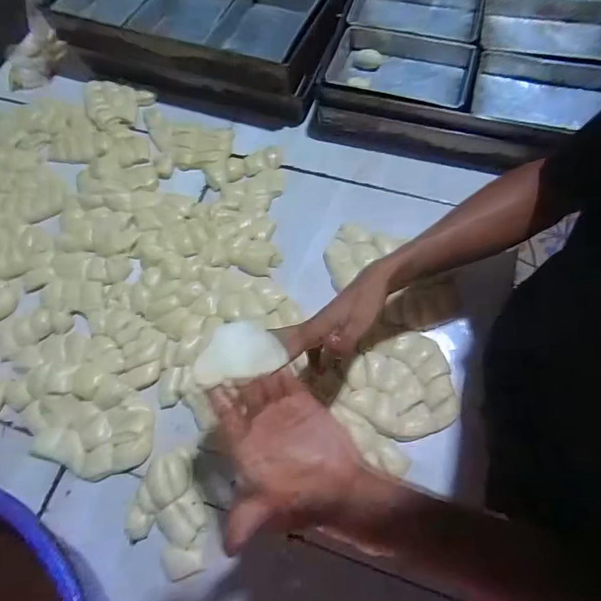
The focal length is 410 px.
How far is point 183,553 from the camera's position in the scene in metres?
0.485

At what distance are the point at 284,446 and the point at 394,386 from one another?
246 millimetres

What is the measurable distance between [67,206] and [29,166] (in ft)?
0.406

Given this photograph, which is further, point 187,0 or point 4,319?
point 187,0

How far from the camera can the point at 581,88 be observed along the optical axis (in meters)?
0.625

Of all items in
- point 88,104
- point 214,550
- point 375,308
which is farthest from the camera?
point 88,104

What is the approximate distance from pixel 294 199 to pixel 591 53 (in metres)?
0.576

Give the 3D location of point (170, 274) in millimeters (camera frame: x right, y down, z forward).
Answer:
(-189, -39, 608)

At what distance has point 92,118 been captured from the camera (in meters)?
0.725

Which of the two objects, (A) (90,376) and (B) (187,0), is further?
(B) (187,0)

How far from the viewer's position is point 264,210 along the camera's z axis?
652 millimetres

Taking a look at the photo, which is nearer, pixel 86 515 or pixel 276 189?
pixel 86 515

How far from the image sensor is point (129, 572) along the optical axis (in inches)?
19.35

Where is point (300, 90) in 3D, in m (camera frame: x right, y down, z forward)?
(0.001, -0.352, 0.669)

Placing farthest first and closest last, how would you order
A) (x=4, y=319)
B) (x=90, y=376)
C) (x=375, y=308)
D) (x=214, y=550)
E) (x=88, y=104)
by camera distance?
(x=88, y=104)
(x=4, y=319)
(x=90, y=376)
(x=214, y=550)
(x=375, y=308)

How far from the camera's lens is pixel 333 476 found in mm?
318

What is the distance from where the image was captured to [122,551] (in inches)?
19.77

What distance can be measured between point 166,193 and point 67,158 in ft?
0.675

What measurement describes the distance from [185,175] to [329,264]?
295mm

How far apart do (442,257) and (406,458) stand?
0.244m

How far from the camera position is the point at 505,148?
0.605 m

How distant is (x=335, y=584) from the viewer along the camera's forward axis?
1.576 feet

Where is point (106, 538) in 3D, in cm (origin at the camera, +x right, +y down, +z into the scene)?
(-22.9, 28.0, 51.1)
